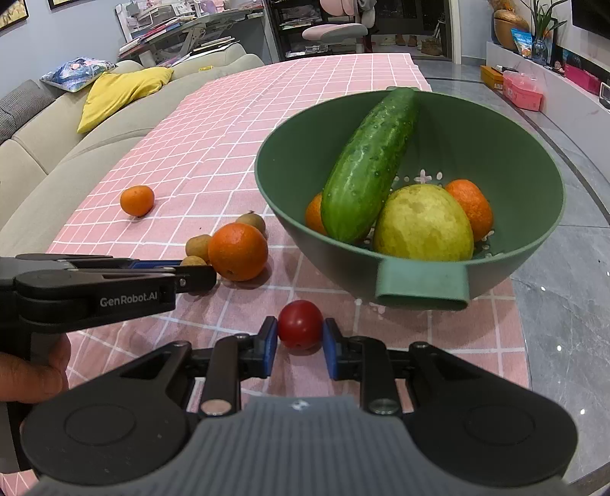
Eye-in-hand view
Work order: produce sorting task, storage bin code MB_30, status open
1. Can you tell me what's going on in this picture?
A gripper holds its jaws around a small red tomato on a pink checked tablecloth, beside a green colander of fruit and a cucumber, while another hand-held gripper reaches in from the left.
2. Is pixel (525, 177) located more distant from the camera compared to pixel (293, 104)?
Nope
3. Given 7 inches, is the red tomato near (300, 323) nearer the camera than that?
Yep
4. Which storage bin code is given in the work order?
MB_30
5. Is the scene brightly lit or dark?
Brightly lit
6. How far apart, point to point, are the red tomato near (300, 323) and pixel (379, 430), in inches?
~3.7 inches
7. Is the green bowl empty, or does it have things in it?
It has things in it
